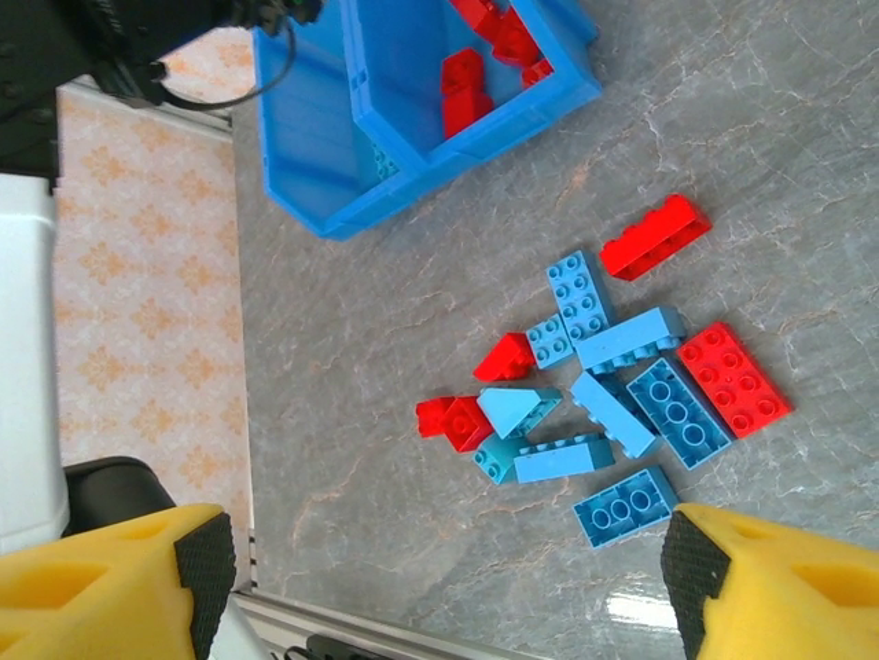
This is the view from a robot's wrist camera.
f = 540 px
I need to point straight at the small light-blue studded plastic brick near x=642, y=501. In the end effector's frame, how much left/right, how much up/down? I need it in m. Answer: It's 0.128 m to the right and 0.182 m down in the gripper's frame.
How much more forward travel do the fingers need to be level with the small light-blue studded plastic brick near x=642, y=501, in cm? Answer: Around 19.4 cm forward.
